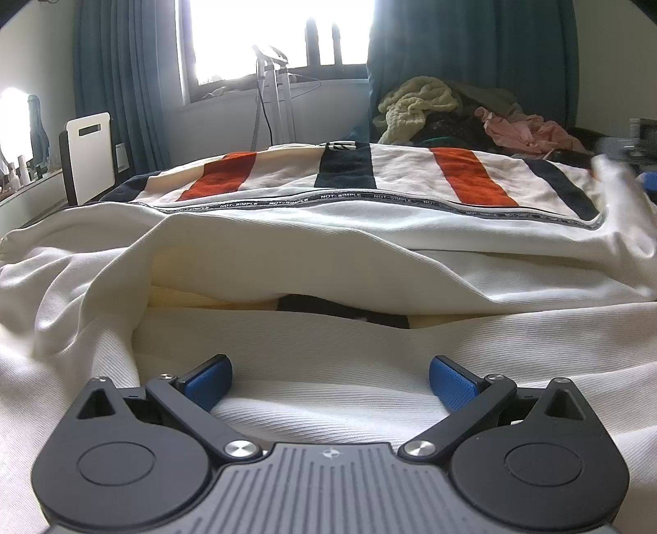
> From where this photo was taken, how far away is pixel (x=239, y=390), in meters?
Roughly 0.135 m
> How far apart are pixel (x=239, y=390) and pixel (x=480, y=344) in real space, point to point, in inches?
Roughly 4.9 in
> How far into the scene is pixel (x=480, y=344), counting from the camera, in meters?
Roughly 0.146 m
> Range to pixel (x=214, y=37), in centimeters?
Roughly 126.2 cm
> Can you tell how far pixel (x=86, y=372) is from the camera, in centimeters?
Roughly 11.2 cm
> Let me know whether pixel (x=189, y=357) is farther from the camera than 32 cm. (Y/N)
N
